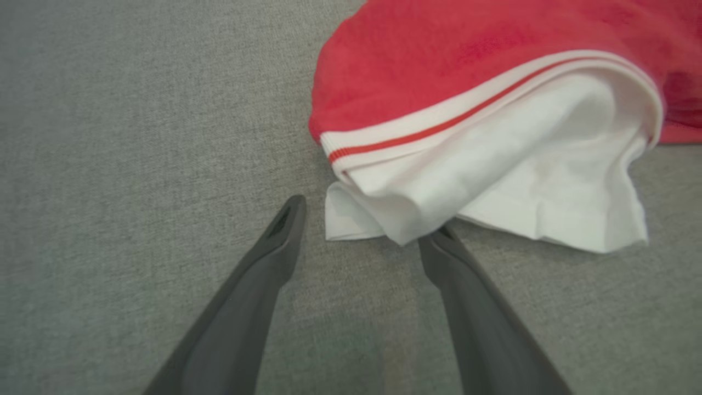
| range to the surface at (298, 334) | 0.10 meters |
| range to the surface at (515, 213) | 0.10 meters |
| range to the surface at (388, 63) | 0.10 meters |
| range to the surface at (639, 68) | 0.09 meters |
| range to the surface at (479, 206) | 0.10 meters |
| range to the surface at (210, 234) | 0.11 meters |
